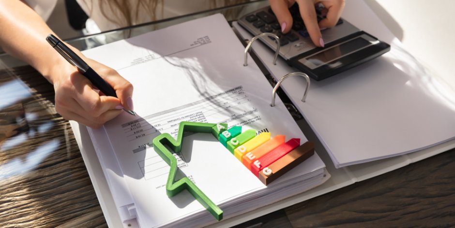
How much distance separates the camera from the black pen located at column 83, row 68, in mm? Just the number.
654
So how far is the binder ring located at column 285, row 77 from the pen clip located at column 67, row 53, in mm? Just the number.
240
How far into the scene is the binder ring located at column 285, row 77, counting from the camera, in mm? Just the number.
688
